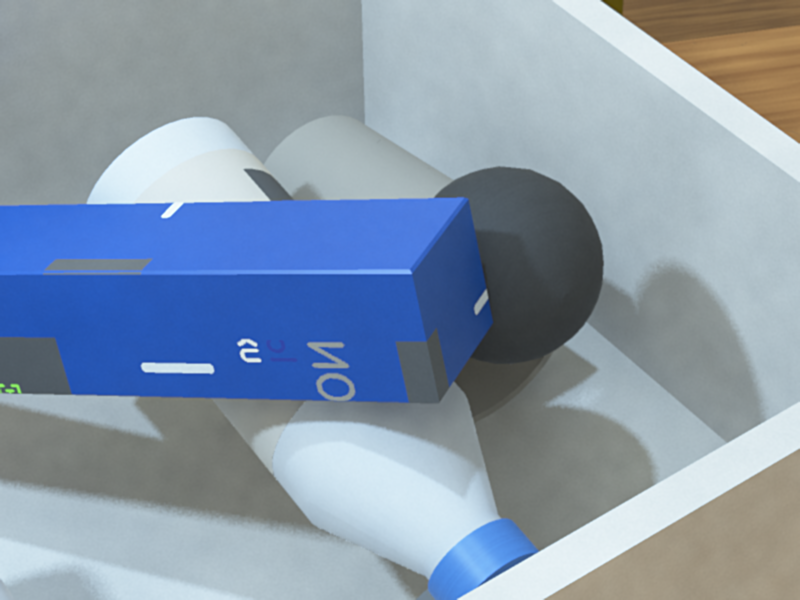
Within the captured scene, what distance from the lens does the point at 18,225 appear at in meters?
0.644

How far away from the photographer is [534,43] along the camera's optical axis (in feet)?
2.328

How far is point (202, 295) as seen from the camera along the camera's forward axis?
59.5 centimetres

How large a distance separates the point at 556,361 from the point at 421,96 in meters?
0.111

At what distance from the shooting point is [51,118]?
2.414ft

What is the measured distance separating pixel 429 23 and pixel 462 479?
0.208 m

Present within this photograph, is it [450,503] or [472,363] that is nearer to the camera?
[450,503]

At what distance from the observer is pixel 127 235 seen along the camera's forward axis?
2.042 ft

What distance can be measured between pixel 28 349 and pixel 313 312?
0.092m

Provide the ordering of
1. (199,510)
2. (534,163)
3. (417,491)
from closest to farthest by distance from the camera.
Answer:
(417,491) < (199,510) < (534,163)

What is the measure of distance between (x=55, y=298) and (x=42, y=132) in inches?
5.36

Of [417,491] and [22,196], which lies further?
[22,196]

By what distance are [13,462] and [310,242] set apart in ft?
0.545

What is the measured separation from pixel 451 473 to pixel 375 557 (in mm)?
81

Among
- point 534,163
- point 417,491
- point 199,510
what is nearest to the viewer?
point 417,491

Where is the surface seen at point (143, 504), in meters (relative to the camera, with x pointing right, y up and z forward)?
(-0.080, -0.063, 0.696)

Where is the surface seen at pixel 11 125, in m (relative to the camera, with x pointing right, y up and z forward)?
(-0.126, 0.057, 0.727)

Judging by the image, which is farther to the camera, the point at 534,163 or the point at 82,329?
the point at 534,163

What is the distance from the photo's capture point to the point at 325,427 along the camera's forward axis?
0.610 metres

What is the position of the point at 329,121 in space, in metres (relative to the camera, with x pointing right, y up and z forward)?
(-0.023, 0.059, 0.738)

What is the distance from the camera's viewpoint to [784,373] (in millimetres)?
670

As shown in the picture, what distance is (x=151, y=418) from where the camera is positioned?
72.4cm

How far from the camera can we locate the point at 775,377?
675mm
